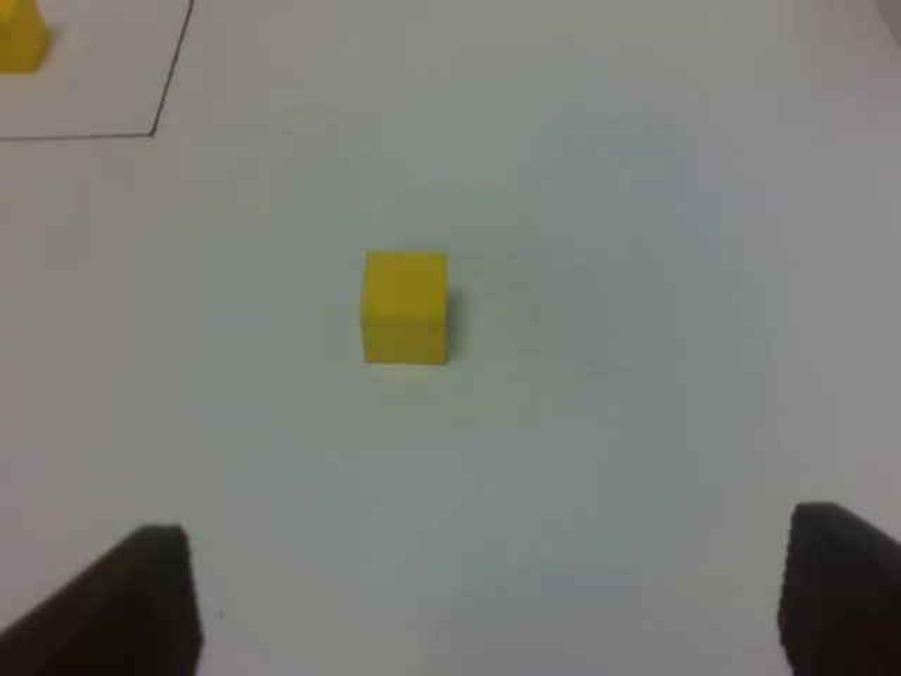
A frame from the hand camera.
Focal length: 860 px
Prompt: What is the projected distance from the fingertips to the yellow cube at (406, 304) along the approach direction in centimetres? Write numbers in words.
Response: twenty-seven centimetres

Prompt: Does the ray from the fingers go within 3 centimetres of the yellow cube at (406, 304)? True or false?
Response: false

